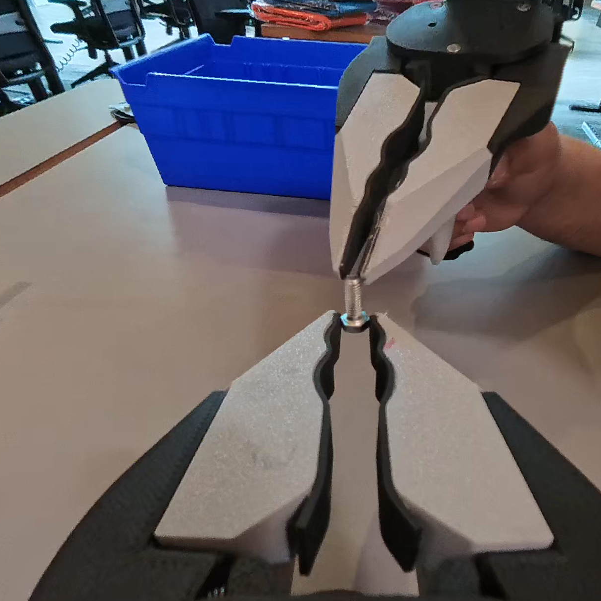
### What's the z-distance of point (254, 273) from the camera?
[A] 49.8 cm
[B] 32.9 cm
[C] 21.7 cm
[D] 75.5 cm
B

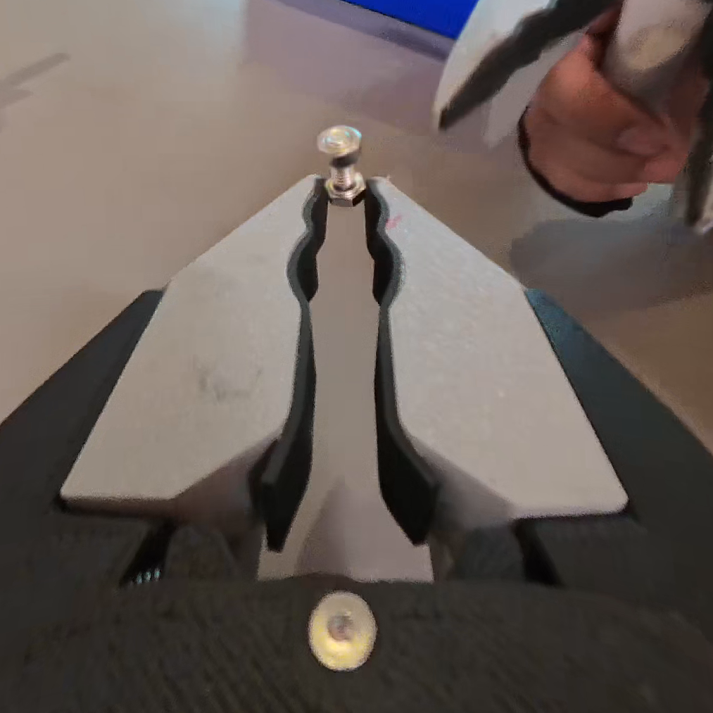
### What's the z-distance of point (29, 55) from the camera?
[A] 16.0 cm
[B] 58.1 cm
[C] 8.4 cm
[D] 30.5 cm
D

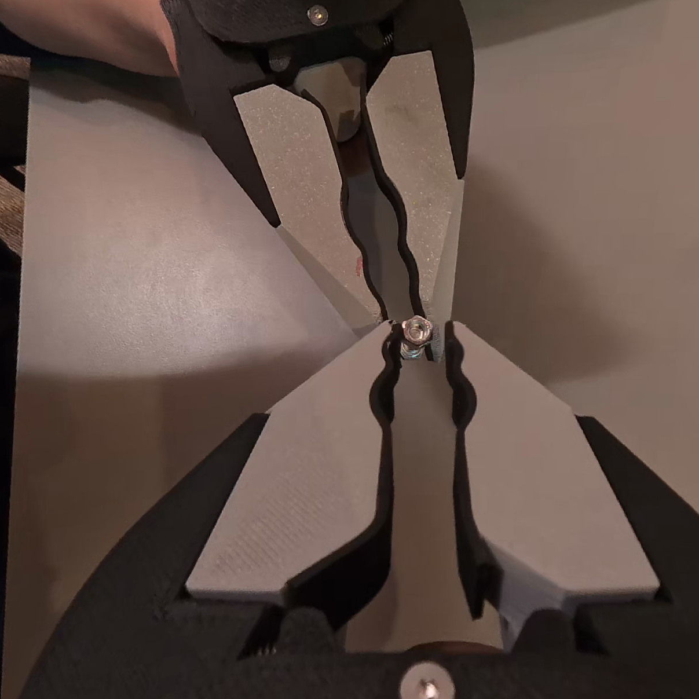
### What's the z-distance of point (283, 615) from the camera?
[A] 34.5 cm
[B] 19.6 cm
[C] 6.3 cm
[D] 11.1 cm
C

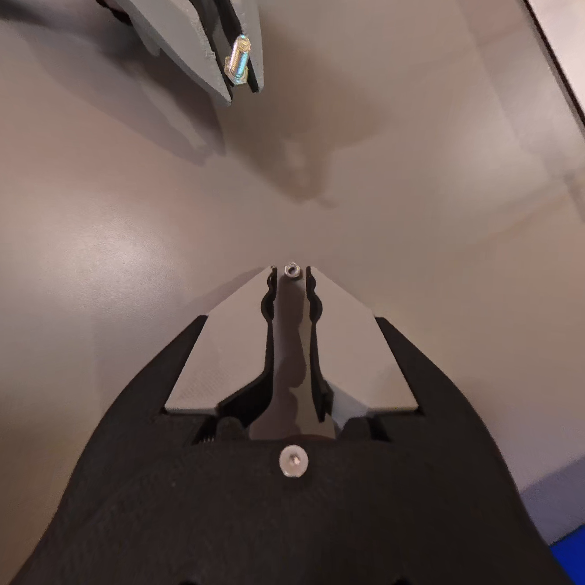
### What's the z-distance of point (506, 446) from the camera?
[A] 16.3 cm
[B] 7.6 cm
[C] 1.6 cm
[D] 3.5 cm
A

